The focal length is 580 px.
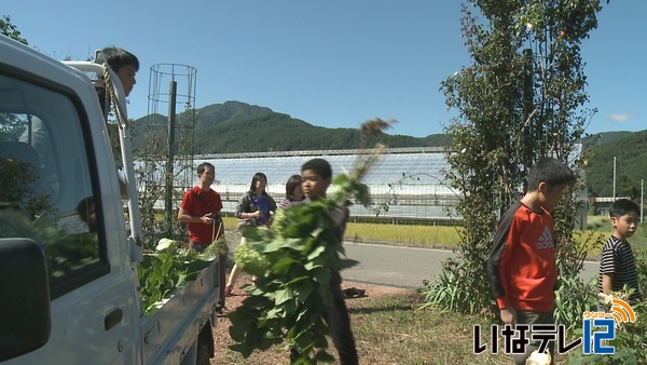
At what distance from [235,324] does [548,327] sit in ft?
7.11

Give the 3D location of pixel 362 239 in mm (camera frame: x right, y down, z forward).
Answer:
(1233, 1774, 18219)

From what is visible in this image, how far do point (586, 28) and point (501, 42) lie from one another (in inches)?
35.1

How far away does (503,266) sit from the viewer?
3.75m

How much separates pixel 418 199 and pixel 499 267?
20875mm

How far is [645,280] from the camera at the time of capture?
5.56m

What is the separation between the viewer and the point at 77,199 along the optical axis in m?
2.03

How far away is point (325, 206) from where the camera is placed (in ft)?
9.11

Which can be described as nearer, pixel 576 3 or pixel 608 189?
pixel 576 3

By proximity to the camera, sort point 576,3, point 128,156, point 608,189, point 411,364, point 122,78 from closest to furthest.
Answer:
1. point 128,156
2. point 122,78
3. point 411,364
4. point 576,3
5. point 608,189

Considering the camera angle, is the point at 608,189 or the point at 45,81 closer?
the point at 45,81

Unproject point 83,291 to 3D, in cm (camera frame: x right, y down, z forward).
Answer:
(-76, 34, 185)

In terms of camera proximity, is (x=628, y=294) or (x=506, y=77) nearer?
(x=628, y=294)

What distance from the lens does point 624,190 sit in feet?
199

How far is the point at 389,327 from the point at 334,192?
4.04m

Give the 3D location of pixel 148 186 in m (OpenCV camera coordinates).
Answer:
(-2.86, 0.06, 9.48)

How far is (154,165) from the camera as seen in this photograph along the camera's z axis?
9648 mm

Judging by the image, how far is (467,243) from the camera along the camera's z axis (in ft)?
22.6

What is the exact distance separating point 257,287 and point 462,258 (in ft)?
15.6

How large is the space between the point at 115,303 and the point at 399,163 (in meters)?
26.2

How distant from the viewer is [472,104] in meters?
6.79

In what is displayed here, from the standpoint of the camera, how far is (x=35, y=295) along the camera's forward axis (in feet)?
3.72

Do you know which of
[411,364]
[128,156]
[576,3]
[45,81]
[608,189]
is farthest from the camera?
[608,189]
